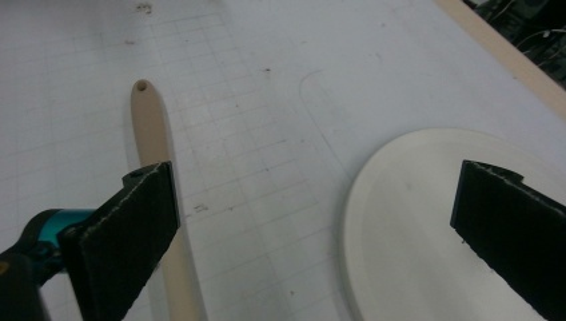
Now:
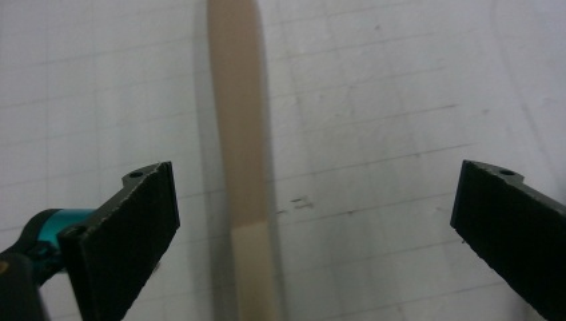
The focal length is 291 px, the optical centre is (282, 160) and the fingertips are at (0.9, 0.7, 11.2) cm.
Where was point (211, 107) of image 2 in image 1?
[137, 163]
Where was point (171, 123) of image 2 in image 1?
[110, 176]
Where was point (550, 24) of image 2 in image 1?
[329, 94]
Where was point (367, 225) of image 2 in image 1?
[242, 214]
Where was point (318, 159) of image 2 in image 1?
[208, 182]
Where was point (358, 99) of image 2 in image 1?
[229, 145]
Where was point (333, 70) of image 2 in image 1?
[213, 132]
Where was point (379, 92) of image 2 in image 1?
[241, 140]
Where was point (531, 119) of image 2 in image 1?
[327, 141]
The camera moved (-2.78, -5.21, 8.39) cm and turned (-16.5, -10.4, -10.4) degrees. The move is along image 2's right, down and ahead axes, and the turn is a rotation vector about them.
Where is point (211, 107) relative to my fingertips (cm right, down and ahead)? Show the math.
Same point in image 1: (137, 163)
Lens distortion: small
With the camera's turn undone = (137, 163) rotated by (16.5, 10.4, 10.4) degrees = (202, 59)
Parallax in y = 59 - 107 = -48 px
Pixels from centre = 59 - 160 = -101 px
Depth = (focal length × move down - pixels from centre × move ahead) / parallax = (291 × (-5.21) - (-101) × 8.39) / (-48) = (-1516.11 - (-847.39)) / (-48) = -668.72 / (-48) = 13.9 cm
Right of the camera = (x - centre x) × depth / focal length = (211 - 282) × 13.9 / 291 = -3.4 cm
Down from the camera = (y - centre y) × depth / focal length = (107 - 160) × 13.9 / 291 = -2.5 cm
From the fingertips = (right, down, depth) - fingertips = (-3.4, -2.5, 13.9) - (0.9, 0.7, 11.2) = (-4.3, -3.2, 2.7) cm
Between the fingers? no
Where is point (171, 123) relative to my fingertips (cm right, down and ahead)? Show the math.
Same point in image 1: (110, 176)
Lens distortion: small
With the camera's turn undone = (110, 176) rotated by (16.5, 10.4, 10.4) degrees = (177, 68)
Parallax in y = 68 - 123 = -55 px
Pixels from centre = 68 - 160 = -92 px
Depth = (focal length × move down - pixels from centre × move ahead) / parallax = (291 × (-5.21) - (-92) × 8.39) / (-55) = (-1516.11 - (-771.88)) / (-55) = -744.23 / (-55) = 13.5 cm
Right of the camera = (x - centre x) × depth / focal length = (171 - 282) × 13.5 / 291 = -5.1 cm
Down from the camera = (y - centre y) × depth / focal length = (123 - 160) × 13.5 / 291 = -1.7 cm
From the fingertips = (right, down, depth) - fingertips = (-5.1, -1.7, 13.5) - (0.9, 0.7, 11.2) = (-6.0, -2.4, 2.3) cm
Between the fingers? no
